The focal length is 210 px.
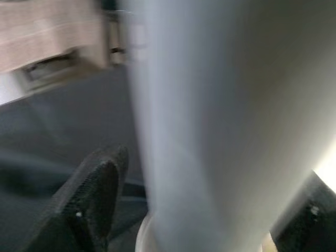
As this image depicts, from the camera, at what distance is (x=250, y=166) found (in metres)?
0.063

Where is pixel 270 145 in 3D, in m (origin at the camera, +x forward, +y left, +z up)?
(0.061, -0.029, -0.006)

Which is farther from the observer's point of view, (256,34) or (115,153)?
(115,153)

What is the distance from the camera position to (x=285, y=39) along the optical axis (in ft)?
0.236

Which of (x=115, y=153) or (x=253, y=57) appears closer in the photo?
(x=253, y=57)

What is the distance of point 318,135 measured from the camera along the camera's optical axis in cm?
6.3

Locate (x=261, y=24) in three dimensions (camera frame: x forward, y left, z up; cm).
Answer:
(7.0, -3.1, 3.2)

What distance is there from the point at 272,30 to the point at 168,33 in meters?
0.036

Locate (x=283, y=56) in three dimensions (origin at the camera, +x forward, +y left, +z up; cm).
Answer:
(7.3, -3.9, 2.3)

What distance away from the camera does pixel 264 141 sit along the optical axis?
0.060 meters

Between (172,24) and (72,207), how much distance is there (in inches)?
2.67

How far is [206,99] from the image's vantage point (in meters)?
0.066

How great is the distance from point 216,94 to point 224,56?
0.011m

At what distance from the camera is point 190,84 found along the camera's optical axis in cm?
7.1

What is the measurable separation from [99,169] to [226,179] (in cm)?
4.2

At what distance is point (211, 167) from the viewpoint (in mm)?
67

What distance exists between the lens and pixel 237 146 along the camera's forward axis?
0.062 metres

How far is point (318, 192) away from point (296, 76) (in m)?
0.039

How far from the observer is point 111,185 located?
3.03 inches
